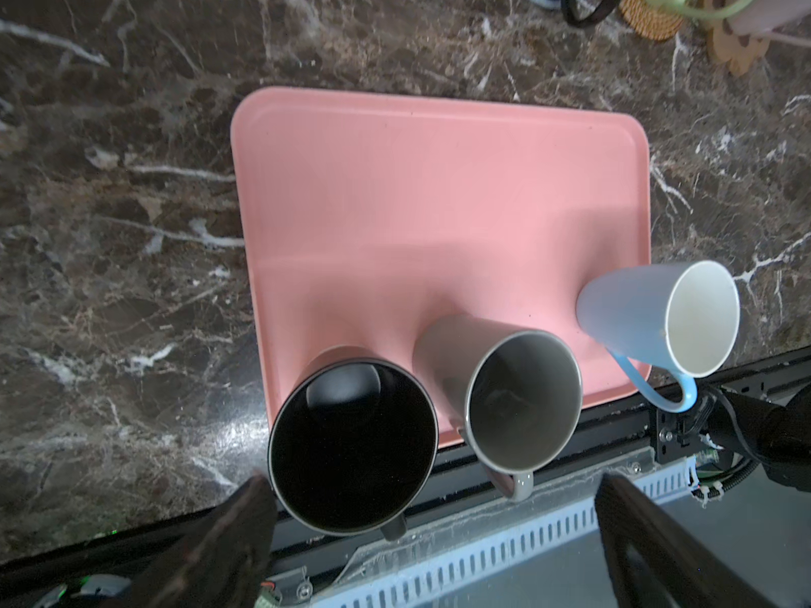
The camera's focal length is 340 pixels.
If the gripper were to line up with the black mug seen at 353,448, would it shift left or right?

The answer is left.

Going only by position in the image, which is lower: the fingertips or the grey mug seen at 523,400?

In the image, the fingertips appear lower than the grey mug seen at 523,400.

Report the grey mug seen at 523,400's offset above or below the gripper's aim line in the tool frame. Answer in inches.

In the gripper's frame, the vertical correction needed to align with the grey mug seen at 523,400 is 3.4 inches down.

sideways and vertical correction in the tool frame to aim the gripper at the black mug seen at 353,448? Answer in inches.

To line the gripper up with the black mug seen at 353,448 in its own frame, it should move 2.4 inches to the left and 4.7 inches down.

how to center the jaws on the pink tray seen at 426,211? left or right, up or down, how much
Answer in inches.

Correction is 0.3 inches to the left and 0.9 inches up.

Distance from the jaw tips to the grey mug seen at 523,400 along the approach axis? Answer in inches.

5.3 inches.

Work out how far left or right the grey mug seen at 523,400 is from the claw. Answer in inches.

2.6 inches to the right, roughly.

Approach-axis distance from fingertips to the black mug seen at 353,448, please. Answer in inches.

4.8 inches along the approach axis.

